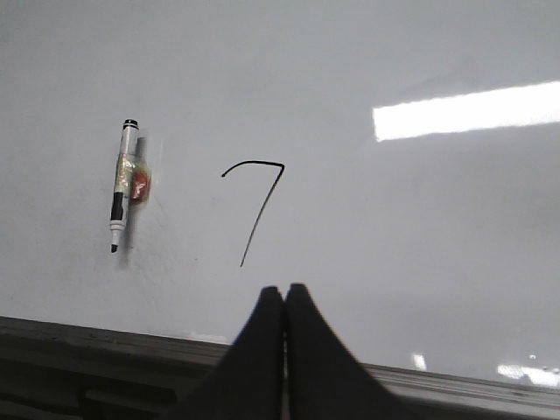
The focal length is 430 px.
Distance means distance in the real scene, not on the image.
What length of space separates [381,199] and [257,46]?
21.2 cm

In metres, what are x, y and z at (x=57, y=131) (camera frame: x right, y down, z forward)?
(-0.275, -0.084, 0.525)

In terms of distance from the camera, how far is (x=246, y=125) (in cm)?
41.4

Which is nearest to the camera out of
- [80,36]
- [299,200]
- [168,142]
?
[299,200]

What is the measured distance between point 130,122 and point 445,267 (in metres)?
0.33

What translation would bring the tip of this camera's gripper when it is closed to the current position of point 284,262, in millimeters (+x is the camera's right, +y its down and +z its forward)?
(0, 19, 236)

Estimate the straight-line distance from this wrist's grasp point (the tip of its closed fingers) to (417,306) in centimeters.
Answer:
21.3

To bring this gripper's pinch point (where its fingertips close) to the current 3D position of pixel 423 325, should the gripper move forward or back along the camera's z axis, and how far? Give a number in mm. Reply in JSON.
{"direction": "forward", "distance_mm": 181}

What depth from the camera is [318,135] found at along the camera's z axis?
1.244 feet

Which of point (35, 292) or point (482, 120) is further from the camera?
point (35, 292)

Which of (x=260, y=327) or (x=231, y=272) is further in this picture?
(x=231, y=272)

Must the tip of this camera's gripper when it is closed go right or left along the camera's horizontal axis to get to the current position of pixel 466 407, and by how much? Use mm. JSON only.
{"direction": "right", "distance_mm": 114}

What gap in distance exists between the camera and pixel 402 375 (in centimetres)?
29.2

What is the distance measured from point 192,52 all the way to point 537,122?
343mm

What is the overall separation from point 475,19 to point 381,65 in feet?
0.27

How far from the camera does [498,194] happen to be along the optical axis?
30.7cm

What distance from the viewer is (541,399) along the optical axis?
0.26 metres

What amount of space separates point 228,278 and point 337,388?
1.011 feet

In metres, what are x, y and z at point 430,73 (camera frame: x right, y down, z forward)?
(0.121, -0.105, 0.355)

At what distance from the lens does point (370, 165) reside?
35.2cm

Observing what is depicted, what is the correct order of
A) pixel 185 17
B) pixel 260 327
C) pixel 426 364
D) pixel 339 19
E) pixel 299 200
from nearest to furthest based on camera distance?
1. pixel 260 327
2. pixel 426 364
3. pixel 299 200
4. pixel 339 19
5. pixel 185 17

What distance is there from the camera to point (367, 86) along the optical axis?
14.74 inches

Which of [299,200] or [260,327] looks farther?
[299,200]

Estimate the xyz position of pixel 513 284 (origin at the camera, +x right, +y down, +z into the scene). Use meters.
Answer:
(0.152, 0.055, 0.286)

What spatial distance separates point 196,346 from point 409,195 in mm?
213

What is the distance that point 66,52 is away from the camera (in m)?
0.56

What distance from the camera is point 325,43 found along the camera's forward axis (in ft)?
1.33
